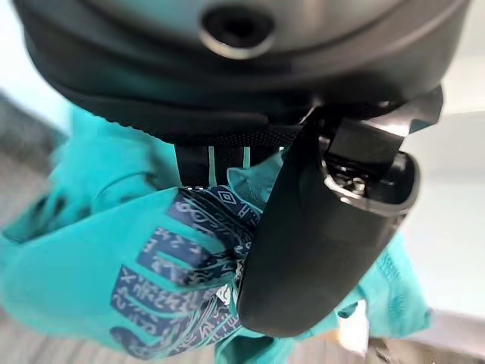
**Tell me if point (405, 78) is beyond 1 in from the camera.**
Yes

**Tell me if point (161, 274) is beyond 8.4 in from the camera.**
No

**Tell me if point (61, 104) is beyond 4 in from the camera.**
Yes

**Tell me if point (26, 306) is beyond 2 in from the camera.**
Yes

